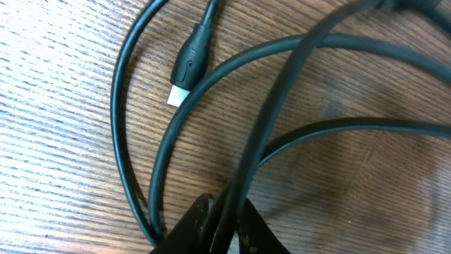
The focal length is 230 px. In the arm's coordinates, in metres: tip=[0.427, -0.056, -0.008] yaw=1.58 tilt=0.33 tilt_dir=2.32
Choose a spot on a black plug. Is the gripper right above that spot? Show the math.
Black plug: pixel (192, 61)
Where the gripper would land: (221, 203)
Error right in the image ≈ -0.012 m
Error up in the image ≈ 0.058 m
Image right, in the arm's axes = (cos(yaw), sin(yaw)) = (cos(1.58), sin(1.58)) = (-0.009, 1.000)
Image up, in the arm's axes = (-sin(yaw), cos(yaw)) = (-1.000, -0.009)
Move = error right × image right + error up × image up = -0.012 × (-0.009, 1.000) + 0.058 × (-1.000, -0.009) = (-0.058, -0.013) m
New position = tip + move = (0.427, -0.056) + (-0.058, -0.013) = (0.369, -0.069) m
Length of the move = √((-0.058)² + (-0.013)²) = 0.059 m
Lined up (within 0.02 m)? 0.059 ≥ 0.02, so no
